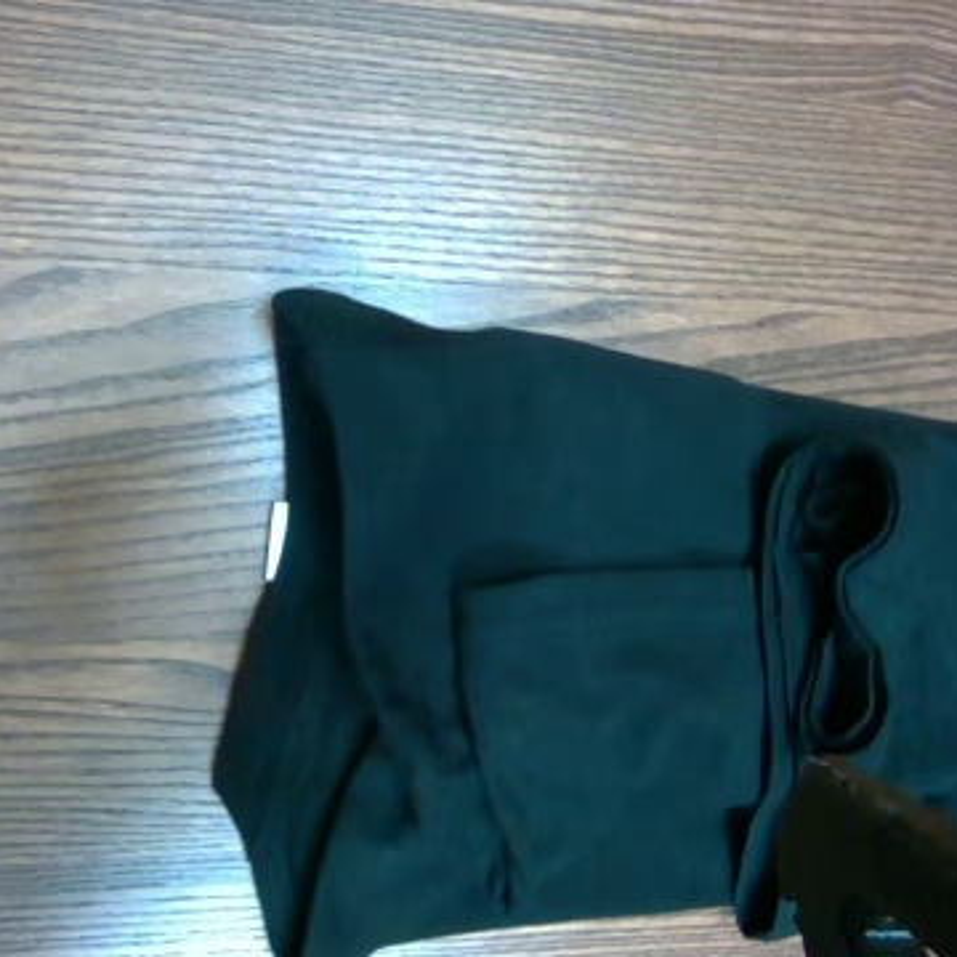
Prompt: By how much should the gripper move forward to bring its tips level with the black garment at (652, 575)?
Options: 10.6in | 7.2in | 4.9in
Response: 7.2in

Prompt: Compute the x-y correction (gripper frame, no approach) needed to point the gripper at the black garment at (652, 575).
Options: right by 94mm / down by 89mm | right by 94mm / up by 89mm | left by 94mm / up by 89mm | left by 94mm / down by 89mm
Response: right by 94mm / down by 89mm

